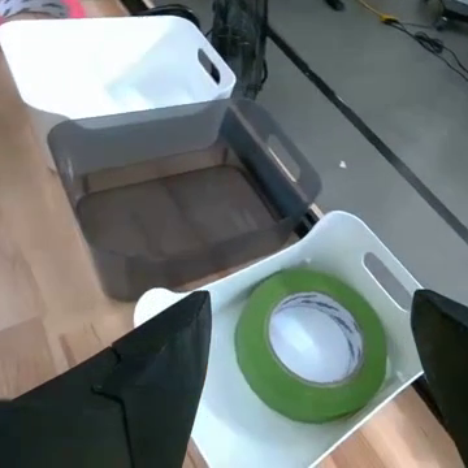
Measure how far the green tape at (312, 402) is from the gripper's fingertips.
A. 0.218m B. 0.037m C. 0.120m D. 0.066m
A. 0.218m
Where does the white bin at (246, 436) sit laterally compared with the fingertips?
A. right: 0.034m B. left: 0.034m
B. left: 0.034m
What up/down adjustment of the end effector, in its own frame, centers it on the white bin at (246, 436)?
A. down: 0.183m B. up: 0.183m
A. down: 0.183m
How far is the white bin at (246, 436) from where the picture was taken?
A. 0.467m B. 0.298m
B. 0.298m
